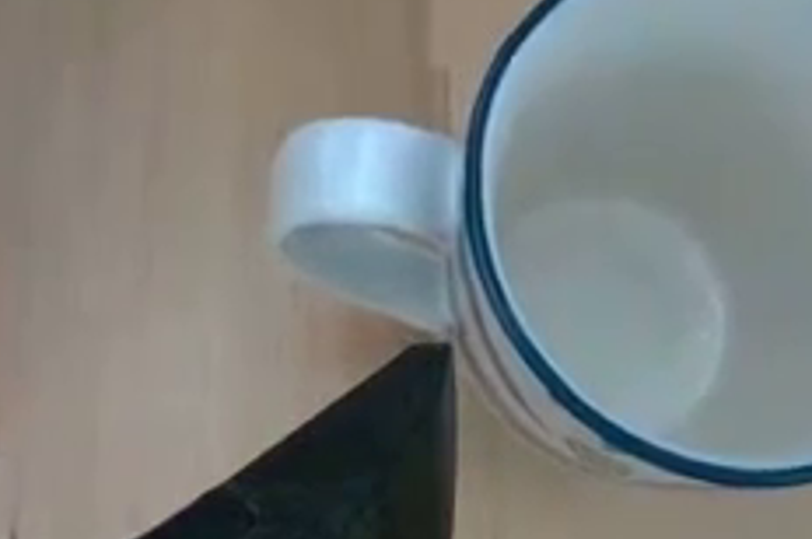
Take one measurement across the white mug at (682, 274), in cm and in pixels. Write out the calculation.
Actual span ≈ 7.9 cm
Edge pixels: (536, 12), (797, 480)
Span in the image = √((797 - 536)² + (480 - 12)²) = 536 px
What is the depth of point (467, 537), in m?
0.25
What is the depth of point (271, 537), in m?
0.07
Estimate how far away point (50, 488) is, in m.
0.24
